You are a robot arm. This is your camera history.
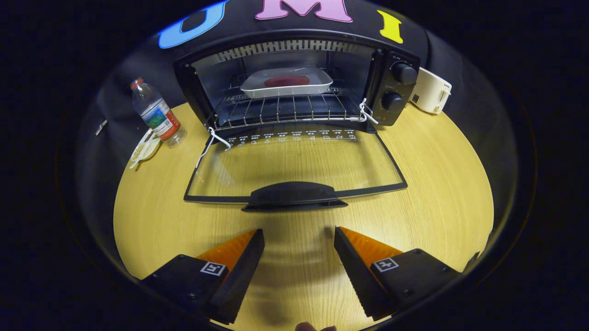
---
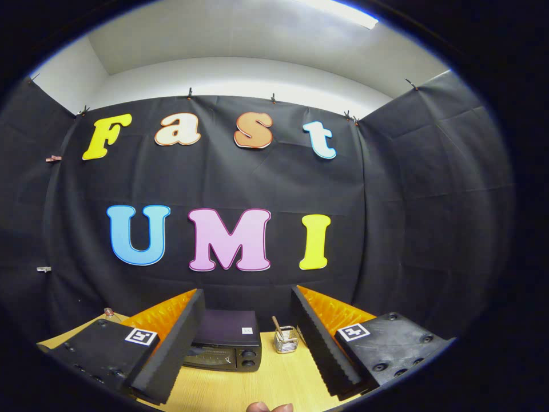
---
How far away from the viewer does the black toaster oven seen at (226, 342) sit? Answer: 0.351 m
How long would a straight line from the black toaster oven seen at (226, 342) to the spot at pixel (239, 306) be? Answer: 0.424 m
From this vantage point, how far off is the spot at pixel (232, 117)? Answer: 0.974 m
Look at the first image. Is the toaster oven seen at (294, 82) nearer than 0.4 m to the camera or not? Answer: yes
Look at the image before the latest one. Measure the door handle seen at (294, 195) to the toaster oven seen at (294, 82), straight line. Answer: 0.205 m
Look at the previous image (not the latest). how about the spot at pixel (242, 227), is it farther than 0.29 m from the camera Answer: no
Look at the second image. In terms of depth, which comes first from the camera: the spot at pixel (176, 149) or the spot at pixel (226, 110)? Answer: the spot at pixel (176, 149)
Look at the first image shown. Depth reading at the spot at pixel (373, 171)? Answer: 0.201 m
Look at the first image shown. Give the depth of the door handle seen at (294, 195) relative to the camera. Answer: 0.143 m
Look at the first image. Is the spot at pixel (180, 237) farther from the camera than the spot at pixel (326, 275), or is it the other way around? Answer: the spot at pixel (180, 237)
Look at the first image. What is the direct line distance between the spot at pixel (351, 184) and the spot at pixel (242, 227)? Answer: 0.154 m
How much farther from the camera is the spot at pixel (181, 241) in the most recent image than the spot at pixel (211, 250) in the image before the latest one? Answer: 0.655 m
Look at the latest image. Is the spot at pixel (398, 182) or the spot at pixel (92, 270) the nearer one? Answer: the spot at pixel (92, 270)
